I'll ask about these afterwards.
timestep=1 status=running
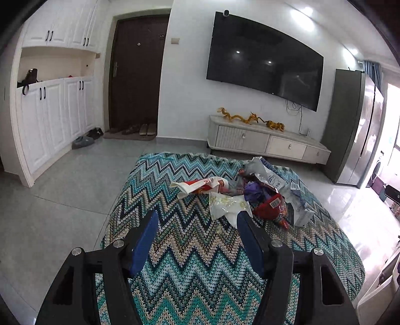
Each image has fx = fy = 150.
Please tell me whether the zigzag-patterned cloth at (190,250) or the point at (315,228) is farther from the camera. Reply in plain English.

I'd go with the point at (315,228).

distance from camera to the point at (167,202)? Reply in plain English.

33.0 cm.

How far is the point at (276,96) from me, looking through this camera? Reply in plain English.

151.0 cm.

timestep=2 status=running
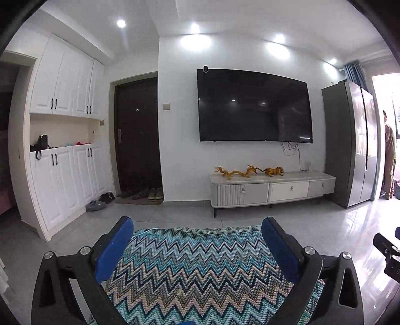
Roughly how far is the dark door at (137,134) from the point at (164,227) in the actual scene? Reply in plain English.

Somewhere around 161.6 cm.

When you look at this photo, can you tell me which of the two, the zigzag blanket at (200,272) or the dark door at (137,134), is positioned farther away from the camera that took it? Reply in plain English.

The dark door is the farther one.

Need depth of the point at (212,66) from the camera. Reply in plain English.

153.9 cm or so.

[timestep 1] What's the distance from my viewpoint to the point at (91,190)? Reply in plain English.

Roughly 97.3 cm.

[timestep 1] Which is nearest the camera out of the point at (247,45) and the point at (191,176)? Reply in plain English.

The nearer one is the point at (191,176).

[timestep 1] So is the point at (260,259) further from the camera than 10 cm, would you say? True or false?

False

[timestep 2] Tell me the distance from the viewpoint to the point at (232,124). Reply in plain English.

About 164.0 cm from the camera.

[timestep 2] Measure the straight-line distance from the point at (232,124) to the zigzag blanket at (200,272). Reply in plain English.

156.5 cm

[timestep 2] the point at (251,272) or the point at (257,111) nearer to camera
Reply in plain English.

It looks like the point at (251,272) is nearer.

